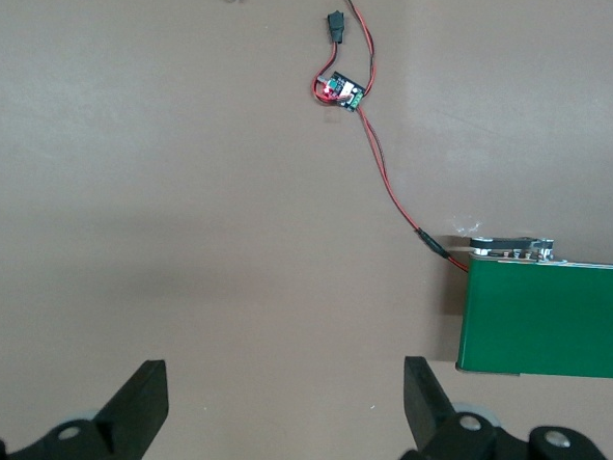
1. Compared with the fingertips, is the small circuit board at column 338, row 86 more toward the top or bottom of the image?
top
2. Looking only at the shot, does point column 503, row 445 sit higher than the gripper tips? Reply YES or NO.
NO
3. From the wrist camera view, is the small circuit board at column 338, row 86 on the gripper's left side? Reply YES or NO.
NO
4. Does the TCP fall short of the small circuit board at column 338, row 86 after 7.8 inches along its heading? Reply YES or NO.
YES
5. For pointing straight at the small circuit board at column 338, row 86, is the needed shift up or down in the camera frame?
up
